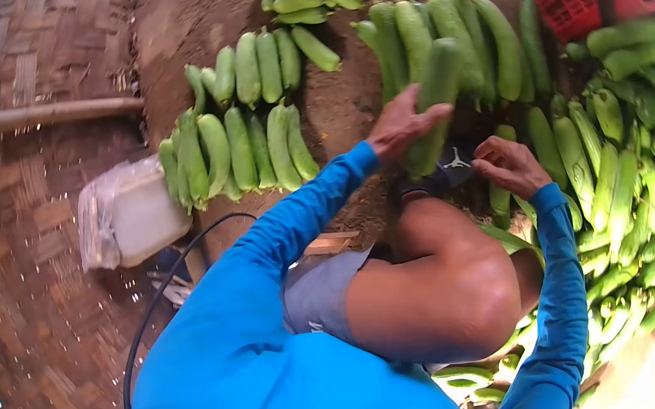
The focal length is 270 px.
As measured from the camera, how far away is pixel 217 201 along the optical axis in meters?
0.89

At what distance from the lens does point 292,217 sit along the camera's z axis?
345 mm

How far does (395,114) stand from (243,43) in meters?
0.46

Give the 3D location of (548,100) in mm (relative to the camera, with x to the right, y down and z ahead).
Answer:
(516, -243, 425)

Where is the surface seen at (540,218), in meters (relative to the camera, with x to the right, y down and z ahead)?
(0.289, 0.021, 0.275)

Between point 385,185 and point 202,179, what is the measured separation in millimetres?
459

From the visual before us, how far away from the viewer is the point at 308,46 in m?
0.58

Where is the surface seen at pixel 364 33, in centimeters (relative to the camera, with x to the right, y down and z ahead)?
(8.3, -39.3, 51.7)

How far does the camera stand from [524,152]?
292 millimetres

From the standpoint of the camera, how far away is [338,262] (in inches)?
15.46

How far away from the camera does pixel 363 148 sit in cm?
36.0

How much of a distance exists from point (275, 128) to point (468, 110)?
46.2 centimetres

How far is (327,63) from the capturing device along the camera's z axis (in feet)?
1.90

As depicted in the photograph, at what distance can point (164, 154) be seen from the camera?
72.2 centimetres

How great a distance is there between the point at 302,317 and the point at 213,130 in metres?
0.49

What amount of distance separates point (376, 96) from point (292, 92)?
21.4cm

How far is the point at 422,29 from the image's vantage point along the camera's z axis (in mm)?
410

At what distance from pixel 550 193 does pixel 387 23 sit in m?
0.45
